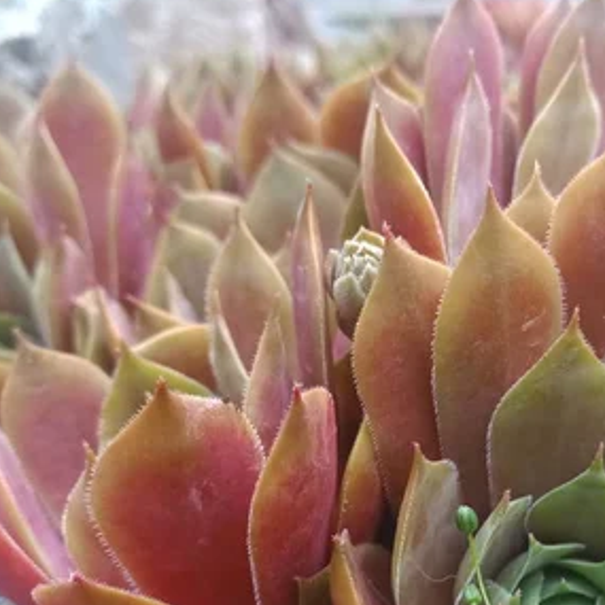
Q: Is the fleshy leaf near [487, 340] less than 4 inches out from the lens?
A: no
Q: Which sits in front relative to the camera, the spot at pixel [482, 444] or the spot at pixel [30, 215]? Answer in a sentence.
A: I'd say the spot at pixel [482, 444].
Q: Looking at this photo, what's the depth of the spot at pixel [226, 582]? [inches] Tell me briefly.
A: Estimated at 9.2 inches.
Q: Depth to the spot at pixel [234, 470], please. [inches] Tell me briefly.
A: Around 8.8 inches.
